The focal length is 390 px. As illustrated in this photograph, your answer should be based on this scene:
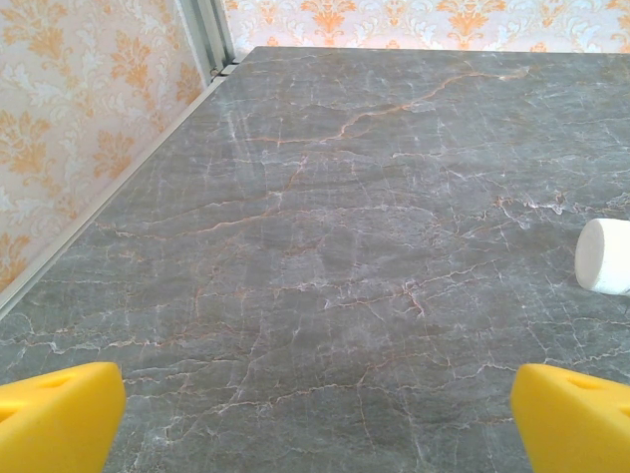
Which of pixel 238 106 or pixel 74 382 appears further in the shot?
pixel 238 106

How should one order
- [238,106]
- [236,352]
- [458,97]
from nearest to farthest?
1. [236,352]
2. [458,97]
3. [238,106]

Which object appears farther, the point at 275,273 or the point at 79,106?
the point at 79,106

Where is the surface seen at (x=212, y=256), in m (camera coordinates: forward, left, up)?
(0.240, 0.063, -0.013)

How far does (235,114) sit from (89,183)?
0.498ft

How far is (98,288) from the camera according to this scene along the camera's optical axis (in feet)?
0.765

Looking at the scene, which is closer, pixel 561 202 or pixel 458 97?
pixel 561 202

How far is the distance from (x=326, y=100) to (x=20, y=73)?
0.785ft

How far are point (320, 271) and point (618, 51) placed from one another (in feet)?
1.176

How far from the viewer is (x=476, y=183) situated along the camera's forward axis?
257mm

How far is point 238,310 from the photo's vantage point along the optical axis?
212 mm

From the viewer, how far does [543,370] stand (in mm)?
85

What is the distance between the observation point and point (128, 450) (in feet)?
0.555

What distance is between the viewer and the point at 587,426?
0.071m

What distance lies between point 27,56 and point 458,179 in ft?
1.081

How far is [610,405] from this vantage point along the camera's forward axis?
0.230 ft

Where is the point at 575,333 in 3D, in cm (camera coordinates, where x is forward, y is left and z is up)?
(18.2, -12.1, -4.5)

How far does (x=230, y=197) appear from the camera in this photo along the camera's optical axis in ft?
0.906

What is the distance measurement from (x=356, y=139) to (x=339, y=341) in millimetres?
172

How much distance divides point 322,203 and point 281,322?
0.300ft

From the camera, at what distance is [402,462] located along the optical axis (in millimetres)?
155

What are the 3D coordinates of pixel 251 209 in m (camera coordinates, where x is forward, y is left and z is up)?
(0.266, 0.043, 0.019)

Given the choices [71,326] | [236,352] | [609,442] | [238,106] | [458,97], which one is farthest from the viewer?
[238,106]
